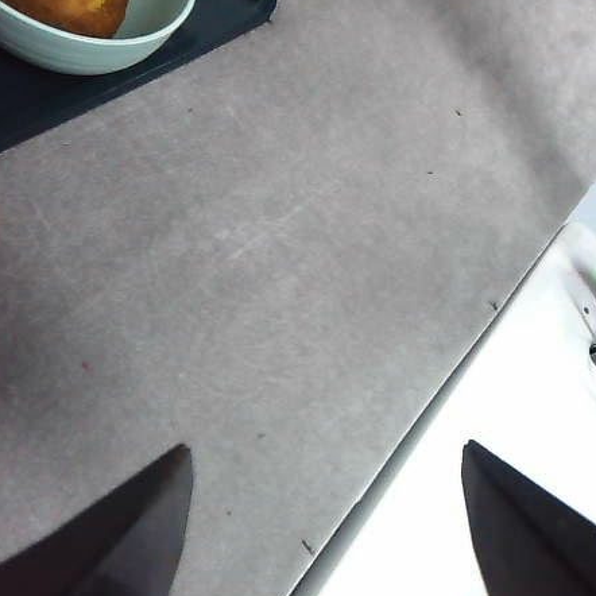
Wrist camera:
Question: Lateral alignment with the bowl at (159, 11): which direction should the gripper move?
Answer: left

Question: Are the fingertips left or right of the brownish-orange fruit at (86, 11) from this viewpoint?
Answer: right

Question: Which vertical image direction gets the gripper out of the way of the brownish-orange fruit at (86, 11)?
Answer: down

